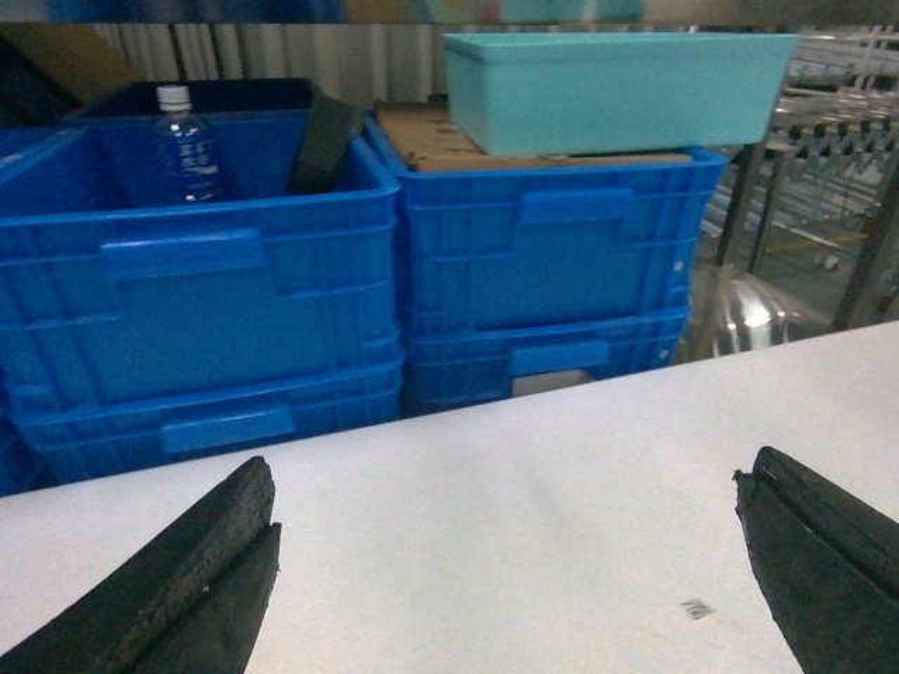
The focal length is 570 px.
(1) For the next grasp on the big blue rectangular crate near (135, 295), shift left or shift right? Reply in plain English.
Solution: Looks like left.
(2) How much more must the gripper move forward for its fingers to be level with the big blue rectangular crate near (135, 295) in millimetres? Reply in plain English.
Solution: 303mm or so.
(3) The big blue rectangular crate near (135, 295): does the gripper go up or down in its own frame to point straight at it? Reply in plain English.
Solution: It's down in the gripper's frame.
